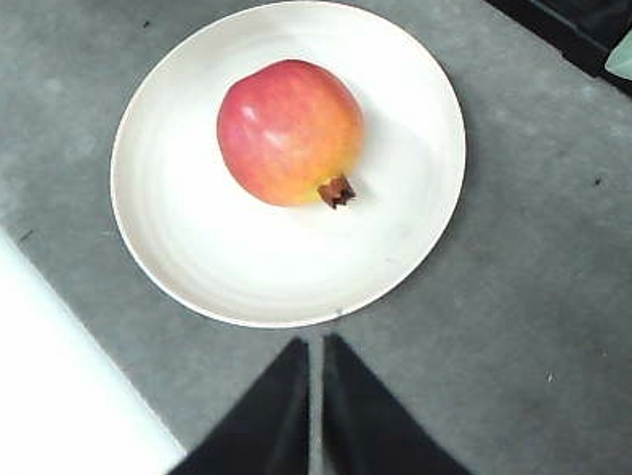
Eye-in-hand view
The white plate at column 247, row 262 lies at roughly 40.4 cm from the camera.
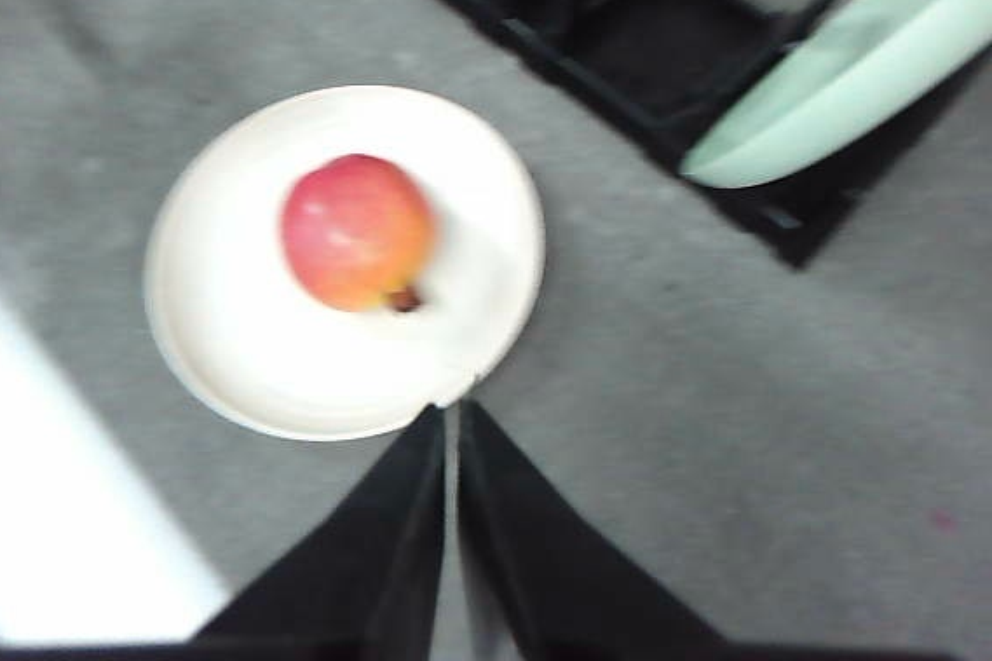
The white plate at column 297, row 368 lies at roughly 40.2 cm from the camera.
